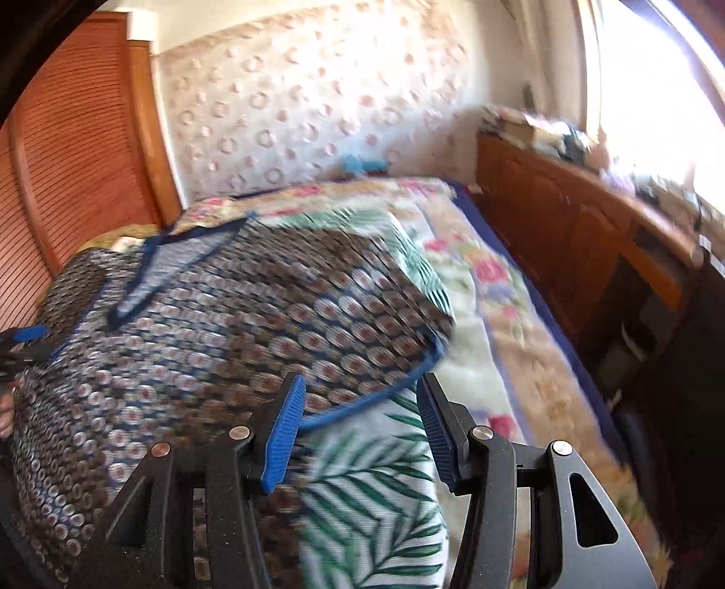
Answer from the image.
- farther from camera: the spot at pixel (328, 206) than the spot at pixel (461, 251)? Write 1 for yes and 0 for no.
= 1
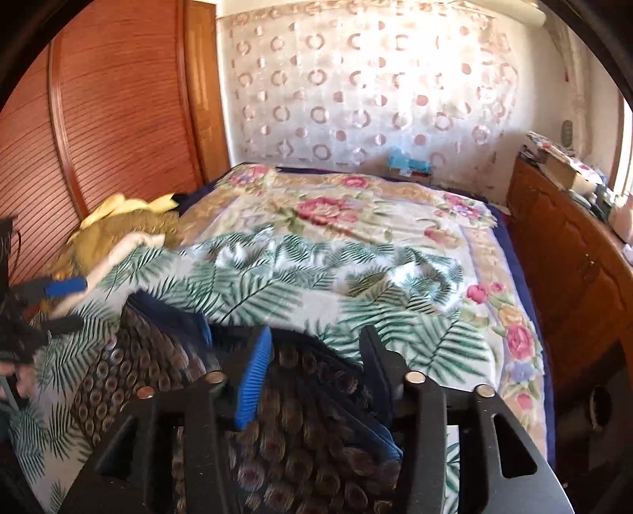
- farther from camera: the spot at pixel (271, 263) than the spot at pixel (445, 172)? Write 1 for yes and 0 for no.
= 0
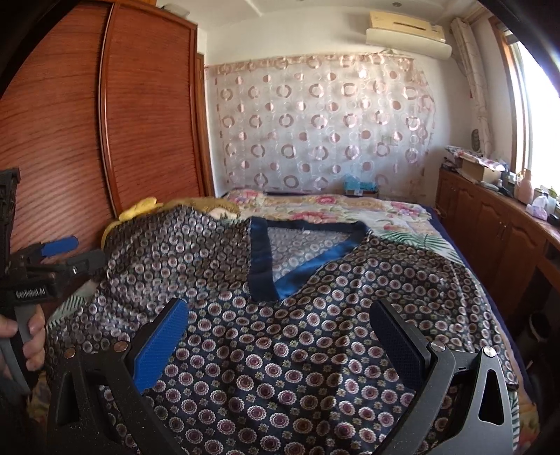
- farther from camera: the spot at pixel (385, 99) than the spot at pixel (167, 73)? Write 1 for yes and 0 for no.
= 1
